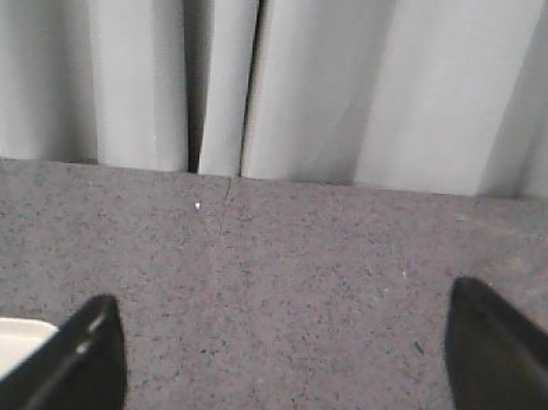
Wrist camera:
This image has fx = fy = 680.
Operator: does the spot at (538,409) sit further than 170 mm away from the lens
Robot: nope
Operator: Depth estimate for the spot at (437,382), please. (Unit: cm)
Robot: 51.1 cm
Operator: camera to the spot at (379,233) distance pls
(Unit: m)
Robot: 0.630 m
